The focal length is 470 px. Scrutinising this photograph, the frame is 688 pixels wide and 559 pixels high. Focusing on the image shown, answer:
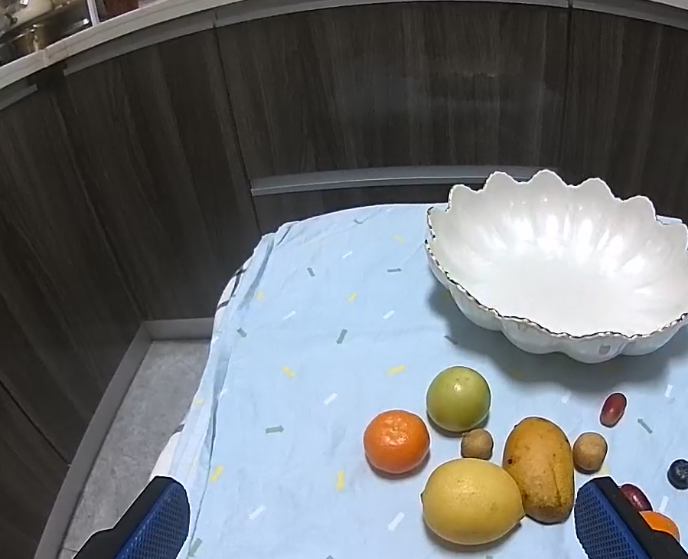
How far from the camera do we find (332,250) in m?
0.543

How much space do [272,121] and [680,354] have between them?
732 mm

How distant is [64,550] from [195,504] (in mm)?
739

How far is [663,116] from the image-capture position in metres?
0.690

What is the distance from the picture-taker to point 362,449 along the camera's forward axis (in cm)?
32.5

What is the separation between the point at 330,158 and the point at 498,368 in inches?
22.96

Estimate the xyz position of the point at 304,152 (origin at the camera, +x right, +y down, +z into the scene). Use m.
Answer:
(-0.074, -0.236, 0.848)

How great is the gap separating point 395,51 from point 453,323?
515 millimetres

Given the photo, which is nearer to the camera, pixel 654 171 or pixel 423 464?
pixel 423 464

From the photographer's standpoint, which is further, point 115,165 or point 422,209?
point 115,165

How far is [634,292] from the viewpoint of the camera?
41.9cm

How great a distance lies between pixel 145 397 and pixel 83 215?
46.1cm

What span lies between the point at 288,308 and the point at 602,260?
346mm

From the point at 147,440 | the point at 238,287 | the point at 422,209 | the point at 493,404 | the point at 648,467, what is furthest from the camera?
the point at 147,440

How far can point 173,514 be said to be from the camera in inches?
3.60

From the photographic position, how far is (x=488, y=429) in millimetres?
326

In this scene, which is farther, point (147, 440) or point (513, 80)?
point (147, 440)

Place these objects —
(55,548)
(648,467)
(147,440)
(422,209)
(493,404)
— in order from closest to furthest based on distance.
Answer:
(648,467), (493,404), (422,209), (55,548), (147,440)

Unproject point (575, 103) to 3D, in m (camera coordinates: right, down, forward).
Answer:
(0.396, -0.325, 0.718)

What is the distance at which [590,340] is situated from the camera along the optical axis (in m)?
0.302

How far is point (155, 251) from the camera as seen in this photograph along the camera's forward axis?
3.334ft

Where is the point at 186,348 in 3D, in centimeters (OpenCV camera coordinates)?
(-41.5, 17.0, 117.2)

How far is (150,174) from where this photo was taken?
89.8 cm
